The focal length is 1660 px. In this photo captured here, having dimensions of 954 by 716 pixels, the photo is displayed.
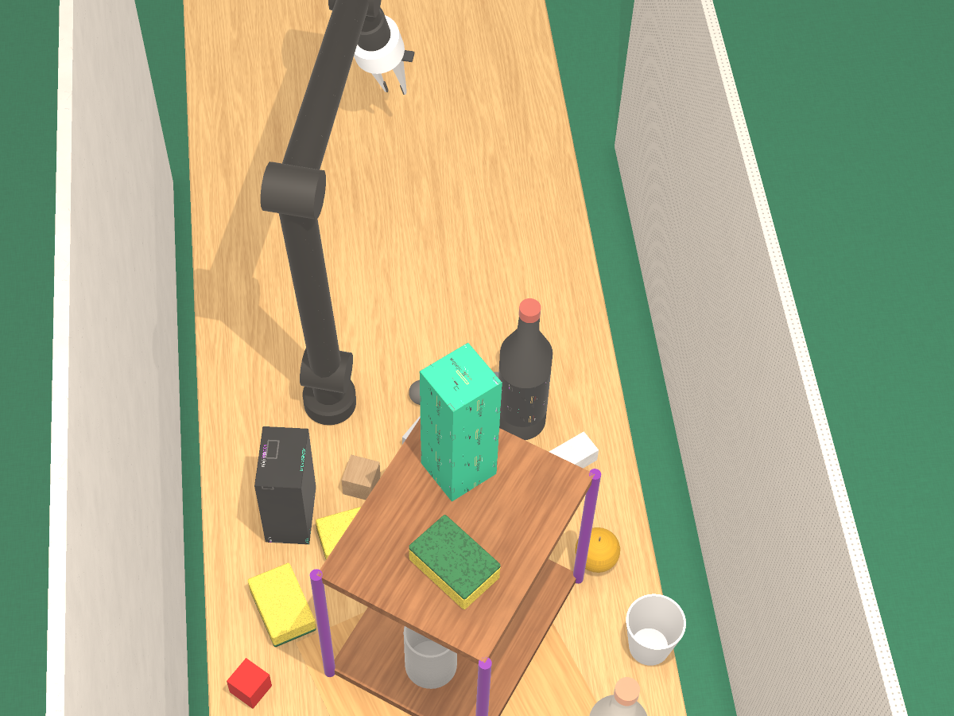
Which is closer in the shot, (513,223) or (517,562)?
(517,562)

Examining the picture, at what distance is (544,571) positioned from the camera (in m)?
2.383

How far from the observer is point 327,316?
2283mm

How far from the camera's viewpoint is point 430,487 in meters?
2.118

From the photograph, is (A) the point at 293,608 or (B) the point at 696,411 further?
(B) the point at 696,411

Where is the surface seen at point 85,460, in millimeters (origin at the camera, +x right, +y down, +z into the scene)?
(-509, 133, 2160)

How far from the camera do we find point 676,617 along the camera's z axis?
7.528 ft

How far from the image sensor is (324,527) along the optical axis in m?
2.397

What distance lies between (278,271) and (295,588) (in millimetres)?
579

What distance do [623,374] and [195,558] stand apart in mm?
971

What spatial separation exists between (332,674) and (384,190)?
0.861 m

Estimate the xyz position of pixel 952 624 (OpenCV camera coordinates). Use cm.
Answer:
(92.4, 51.7, 323.0)

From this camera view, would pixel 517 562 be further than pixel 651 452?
No

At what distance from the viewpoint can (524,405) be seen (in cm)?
243.3

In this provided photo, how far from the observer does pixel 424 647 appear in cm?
231.3

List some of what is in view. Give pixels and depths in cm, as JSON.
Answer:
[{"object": "sponge", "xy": [281, 605], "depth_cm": 232.7}, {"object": "cup", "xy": [654, 628], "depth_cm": 235.0}]

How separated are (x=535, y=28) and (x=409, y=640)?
1226 mm

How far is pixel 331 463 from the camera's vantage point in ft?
8.174
